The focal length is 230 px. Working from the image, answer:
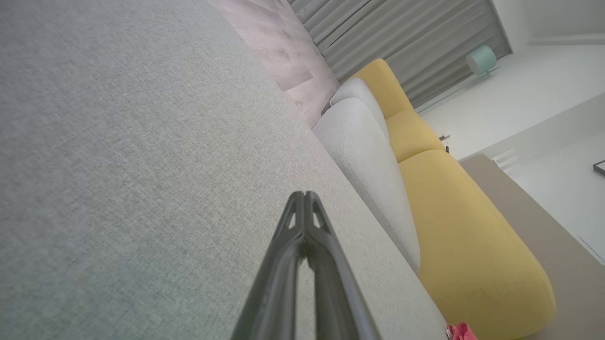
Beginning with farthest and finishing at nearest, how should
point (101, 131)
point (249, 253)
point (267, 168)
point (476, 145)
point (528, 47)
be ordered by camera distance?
point (528, 47) → point (476, 145) → point (267, 168) → point (249, 253) → point (101, 131)

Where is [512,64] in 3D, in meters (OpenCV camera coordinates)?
(2.424, -1.336, 2.543)

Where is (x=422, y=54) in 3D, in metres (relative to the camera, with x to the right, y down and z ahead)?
(1.601, -1.677, 3.025)

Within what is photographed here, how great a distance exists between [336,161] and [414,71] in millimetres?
3207

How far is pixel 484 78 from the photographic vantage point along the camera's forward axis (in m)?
2.71

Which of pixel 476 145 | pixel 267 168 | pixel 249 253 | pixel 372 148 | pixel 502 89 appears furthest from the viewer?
pixel 502 89

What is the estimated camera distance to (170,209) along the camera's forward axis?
140 millimetres

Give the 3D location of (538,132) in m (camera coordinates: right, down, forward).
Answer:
(1.649, -0.328, 1.538)

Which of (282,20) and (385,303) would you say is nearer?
(385,303)

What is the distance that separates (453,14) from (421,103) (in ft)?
3.63

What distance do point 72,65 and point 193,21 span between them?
183 millimetres

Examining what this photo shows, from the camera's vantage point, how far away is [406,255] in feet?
2.50

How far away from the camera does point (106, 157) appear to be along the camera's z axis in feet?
0.41

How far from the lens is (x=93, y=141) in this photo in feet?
0.40

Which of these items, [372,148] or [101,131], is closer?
[101,131]

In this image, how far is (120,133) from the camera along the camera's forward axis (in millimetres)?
136

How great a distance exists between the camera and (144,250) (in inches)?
4.74

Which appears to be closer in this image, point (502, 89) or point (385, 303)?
point (385, 303)

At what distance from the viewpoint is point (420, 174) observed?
1.38 metres

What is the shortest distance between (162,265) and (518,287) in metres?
0.94

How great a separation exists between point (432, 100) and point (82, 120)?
12.395 ft

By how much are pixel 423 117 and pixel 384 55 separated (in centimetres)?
104.4

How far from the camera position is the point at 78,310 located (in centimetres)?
9.2
